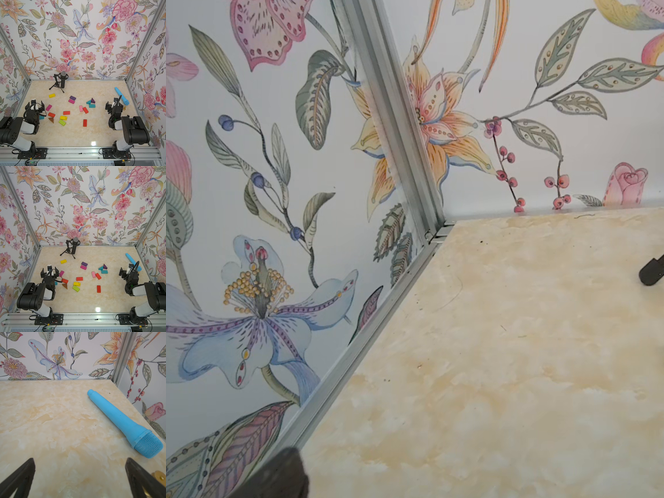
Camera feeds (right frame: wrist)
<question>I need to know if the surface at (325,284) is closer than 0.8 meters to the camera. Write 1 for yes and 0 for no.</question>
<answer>1</answer>
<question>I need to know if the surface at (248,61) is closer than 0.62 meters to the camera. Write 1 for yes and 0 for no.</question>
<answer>1</answer>
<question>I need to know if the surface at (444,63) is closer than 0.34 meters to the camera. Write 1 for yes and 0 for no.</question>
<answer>0</answer>
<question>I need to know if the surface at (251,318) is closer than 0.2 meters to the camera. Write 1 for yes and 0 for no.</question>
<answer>0</answer>
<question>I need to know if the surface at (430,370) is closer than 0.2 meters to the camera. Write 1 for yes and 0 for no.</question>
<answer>0</answer>
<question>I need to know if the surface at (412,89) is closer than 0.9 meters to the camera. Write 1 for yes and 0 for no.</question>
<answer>1</answer>
